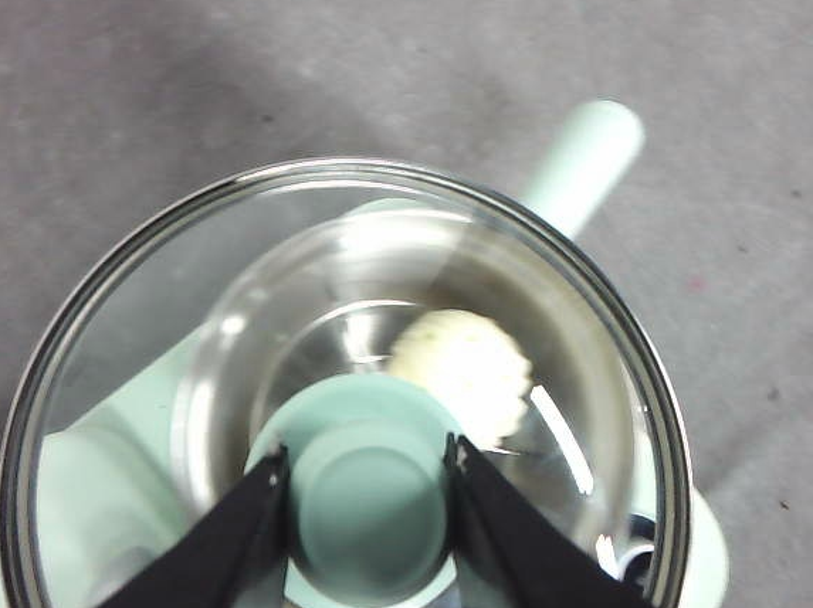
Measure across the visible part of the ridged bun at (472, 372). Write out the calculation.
Physical span ≈ 3.9 cm
Edge pixels: (413, 324), (524, 414)
Span in the image = √((524 − 413)² + (414 − 324)²) = 143 px
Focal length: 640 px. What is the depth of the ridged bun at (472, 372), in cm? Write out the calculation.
Depth = focal length × physical span ÷ span in the image = 640 × 3.9 ÷ 143 = 17.5 cm
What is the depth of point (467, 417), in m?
0.175
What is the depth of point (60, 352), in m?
0.143
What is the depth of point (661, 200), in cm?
39.3
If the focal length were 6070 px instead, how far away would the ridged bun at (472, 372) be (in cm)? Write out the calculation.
Depth = focal length × physical span ÷ span in the image = 6070 × 3.9 ÷ 143 = 165.5 cm
